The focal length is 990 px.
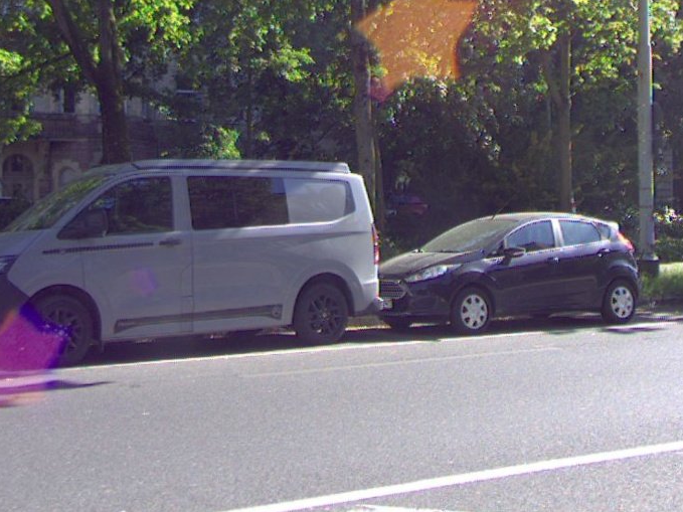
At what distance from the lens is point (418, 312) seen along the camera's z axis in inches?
478

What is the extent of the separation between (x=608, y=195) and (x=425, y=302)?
623 inches

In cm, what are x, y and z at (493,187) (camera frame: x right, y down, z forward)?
(364, -162, 2444)

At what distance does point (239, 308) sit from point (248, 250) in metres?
0.60

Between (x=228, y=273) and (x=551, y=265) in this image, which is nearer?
(x=228, y=273)

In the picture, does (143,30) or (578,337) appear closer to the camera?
(578,337)

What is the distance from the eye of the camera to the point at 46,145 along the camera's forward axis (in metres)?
43.7

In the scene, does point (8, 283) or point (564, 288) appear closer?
point (8, 283)

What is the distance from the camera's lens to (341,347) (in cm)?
1037

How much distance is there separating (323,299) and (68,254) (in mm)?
3048

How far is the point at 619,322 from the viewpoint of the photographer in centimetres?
1267

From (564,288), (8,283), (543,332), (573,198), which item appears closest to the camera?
(8,283)

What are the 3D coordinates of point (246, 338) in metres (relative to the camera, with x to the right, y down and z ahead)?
(-1.09, 0.89, 11.22)

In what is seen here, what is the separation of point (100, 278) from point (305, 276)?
262 cm

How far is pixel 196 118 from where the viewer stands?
128 ft

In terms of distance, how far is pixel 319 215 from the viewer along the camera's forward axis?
1129cm

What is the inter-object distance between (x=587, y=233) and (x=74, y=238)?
284 inches

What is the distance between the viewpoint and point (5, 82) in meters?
21.5

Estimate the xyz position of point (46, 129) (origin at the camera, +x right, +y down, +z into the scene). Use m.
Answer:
(-13.06, -5.38, 42.64)

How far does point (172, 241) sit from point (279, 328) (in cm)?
269

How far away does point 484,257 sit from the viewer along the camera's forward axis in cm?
1266

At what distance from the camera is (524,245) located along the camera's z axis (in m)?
12.7

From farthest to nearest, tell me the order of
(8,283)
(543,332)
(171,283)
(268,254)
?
(543,332) > (268,254) > (171,283) > (8,283)
